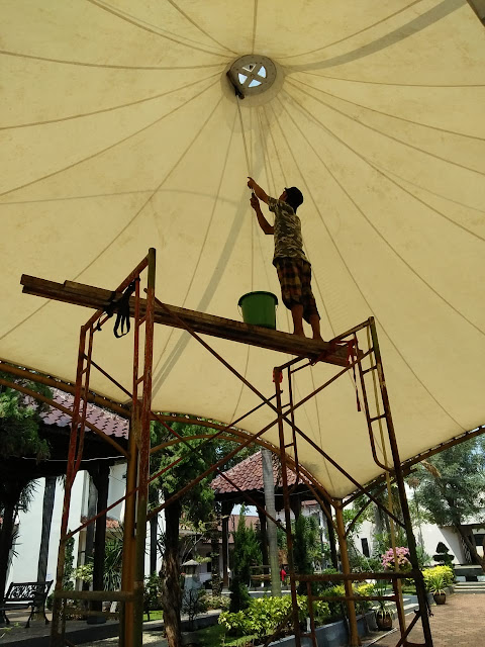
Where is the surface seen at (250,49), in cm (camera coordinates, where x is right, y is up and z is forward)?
(6, 231, 415)

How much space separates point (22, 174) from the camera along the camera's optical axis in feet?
14.4

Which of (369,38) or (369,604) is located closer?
(369,38)

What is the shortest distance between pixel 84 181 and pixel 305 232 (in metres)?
2.42

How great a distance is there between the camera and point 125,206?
16.6 feet

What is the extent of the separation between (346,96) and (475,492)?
31.0 m

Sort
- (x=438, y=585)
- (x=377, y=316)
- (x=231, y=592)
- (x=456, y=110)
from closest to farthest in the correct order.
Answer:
(x=456, y=110), (x=377, y=316), (x=231, y=592), (x=438, y=585)

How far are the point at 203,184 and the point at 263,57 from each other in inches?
54.0

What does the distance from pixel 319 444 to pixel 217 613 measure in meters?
8.27

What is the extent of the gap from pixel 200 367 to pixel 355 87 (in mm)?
3947

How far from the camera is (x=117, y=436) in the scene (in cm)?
1043

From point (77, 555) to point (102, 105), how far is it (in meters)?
20.9

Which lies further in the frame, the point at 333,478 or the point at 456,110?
the point at 333,478

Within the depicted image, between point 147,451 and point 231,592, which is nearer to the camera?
point 147,451

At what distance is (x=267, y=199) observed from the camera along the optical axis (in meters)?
4.70

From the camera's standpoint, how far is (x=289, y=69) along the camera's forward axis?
4355 millimetres

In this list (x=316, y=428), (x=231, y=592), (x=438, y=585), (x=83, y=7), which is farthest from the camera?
(x=438, y=585)

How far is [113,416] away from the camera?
13.5 meters

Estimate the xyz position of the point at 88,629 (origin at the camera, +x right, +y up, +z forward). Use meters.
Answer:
(-3.01, -5.96, 9.62)

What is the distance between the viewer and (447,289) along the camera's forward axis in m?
5.60

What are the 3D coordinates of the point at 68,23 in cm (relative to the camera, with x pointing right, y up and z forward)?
(-125, 215, 354)

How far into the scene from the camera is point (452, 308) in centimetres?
574

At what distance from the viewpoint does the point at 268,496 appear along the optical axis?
13484 millimetres
